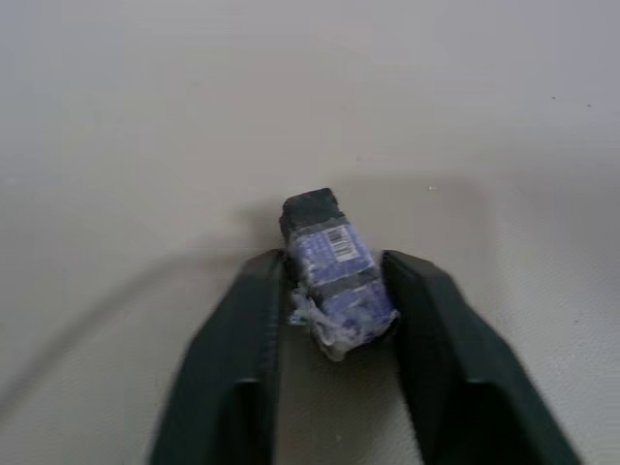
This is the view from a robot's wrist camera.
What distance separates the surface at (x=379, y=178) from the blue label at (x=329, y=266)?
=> I get 0.039 m.
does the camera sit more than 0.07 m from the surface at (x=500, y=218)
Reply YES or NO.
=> YES
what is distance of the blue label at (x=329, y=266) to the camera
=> 0.091 m or so.
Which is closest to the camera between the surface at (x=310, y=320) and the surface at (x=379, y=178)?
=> The surface at (x=310, y=320) is in front.
